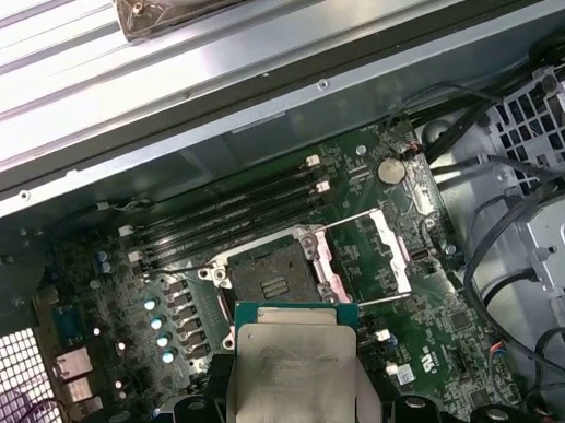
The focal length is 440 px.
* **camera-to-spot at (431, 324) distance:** 13 in
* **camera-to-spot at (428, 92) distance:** 12 in
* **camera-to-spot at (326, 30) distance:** 14 in
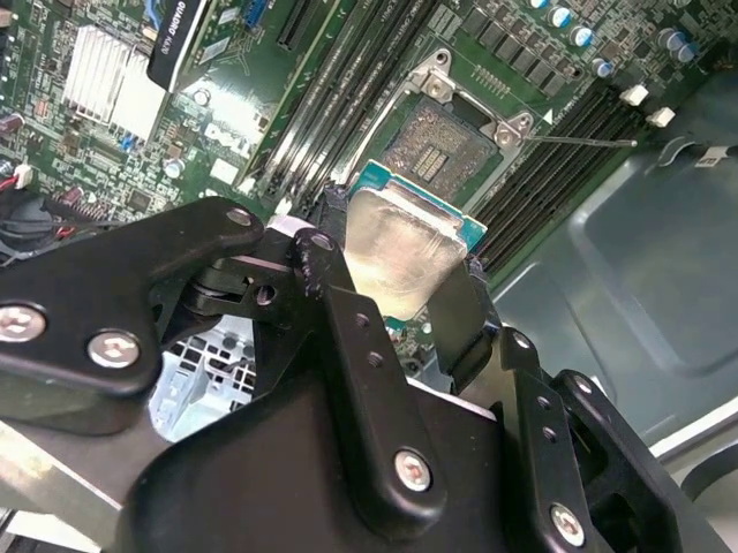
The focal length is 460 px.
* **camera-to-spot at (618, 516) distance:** 4 in
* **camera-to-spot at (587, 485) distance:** 4 in
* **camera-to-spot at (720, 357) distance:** 7 in
